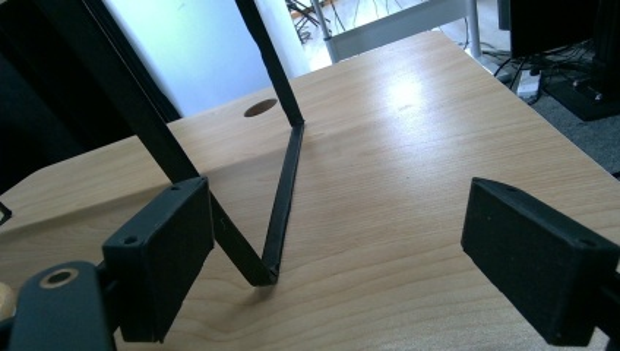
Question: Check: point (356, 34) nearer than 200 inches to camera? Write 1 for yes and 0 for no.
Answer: 1

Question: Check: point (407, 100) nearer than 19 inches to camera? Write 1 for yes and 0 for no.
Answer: 1

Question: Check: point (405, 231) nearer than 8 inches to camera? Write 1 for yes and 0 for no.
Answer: 1

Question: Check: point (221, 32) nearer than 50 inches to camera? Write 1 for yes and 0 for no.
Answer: 0

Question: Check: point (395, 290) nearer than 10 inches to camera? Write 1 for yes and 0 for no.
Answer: 1

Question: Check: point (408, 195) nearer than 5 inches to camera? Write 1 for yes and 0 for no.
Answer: 0

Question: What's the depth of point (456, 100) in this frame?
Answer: Maybe 10.2 inches.

